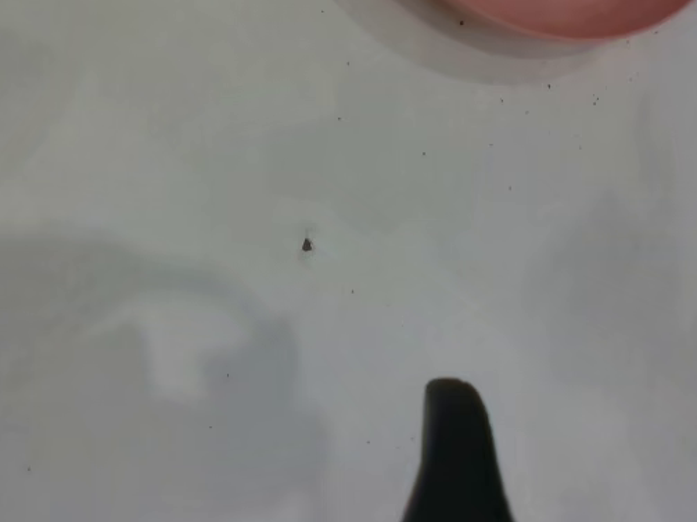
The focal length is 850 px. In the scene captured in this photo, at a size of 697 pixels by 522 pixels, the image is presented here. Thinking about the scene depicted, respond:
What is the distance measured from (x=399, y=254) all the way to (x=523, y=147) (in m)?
0.07

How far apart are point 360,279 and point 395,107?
6.5cm

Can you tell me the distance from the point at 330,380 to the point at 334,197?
66mm

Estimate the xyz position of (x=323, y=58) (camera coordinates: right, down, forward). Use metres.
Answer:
(-0.009, -0.072, 0.300)

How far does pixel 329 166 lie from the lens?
30.7cm

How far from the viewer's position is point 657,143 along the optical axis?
1.204 feet

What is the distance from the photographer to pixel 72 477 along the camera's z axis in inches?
10.85

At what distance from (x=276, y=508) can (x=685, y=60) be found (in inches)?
10.11

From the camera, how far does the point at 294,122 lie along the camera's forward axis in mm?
301

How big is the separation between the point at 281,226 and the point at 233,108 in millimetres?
44

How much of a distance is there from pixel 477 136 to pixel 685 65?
115mm

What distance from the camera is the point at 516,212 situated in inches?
13.17

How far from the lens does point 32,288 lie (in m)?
0.27

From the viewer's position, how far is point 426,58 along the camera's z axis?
0.32 metres

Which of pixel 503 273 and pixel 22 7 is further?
pixel 503 273

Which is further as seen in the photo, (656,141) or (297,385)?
(656,141)

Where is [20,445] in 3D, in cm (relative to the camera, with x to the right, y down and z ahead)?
(-10.4, 5.8, 26.9)

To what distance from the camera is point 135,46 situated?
27.7 centimetres

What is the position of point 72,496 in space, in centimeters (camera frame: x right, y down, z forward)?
(-8.9, 7.6, 27.6)

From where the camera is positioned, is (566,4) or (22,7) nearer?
(22,7)

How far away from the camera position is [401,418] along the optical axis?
31.2cm
